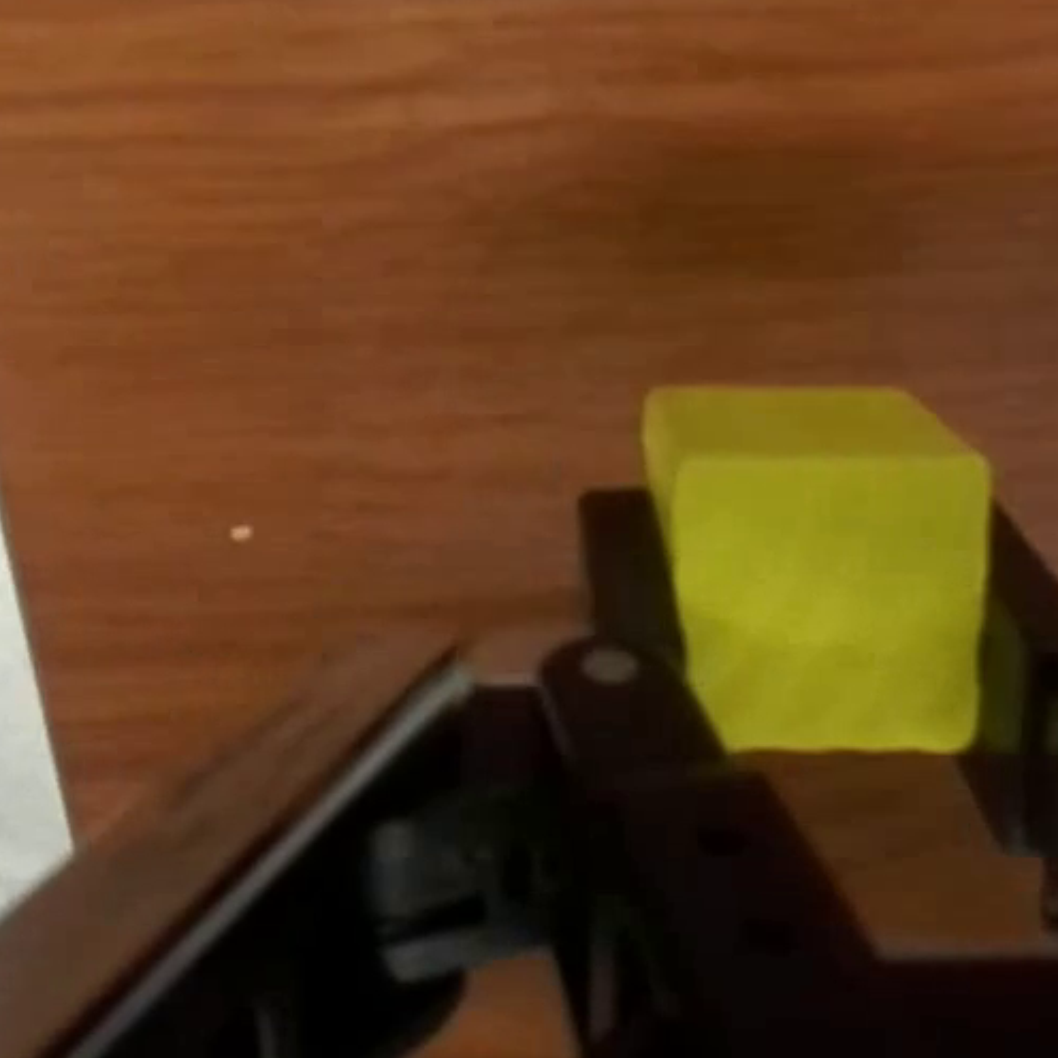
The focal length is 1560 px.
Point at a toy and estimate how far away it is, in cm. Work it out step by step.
Pixel: (832, 604)
Edge pixels: (670, 570), (988, 570)
Span in the image = 988 - 670 = 318 px
Real span ≈ 2.9 cm
Distance from the camera = focal length · real span / span in the image = 1560 · 2.9 / 318 = 14.2 cm
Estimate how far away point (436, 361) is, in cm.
20.6
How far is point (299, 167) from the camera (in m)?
0.20
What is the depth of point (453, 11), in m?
0.19
